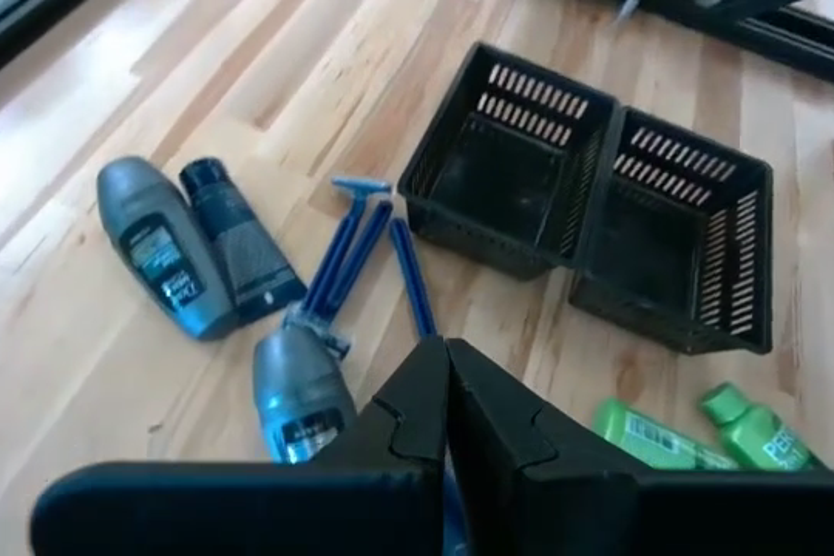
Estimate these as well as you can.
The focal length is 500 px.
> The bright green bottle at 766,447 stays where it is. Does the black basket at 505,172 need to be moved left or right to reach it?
right
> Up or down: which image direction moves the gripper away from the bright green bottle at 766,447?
up
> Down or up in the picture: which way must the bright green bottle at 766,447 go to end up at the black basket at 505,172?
up
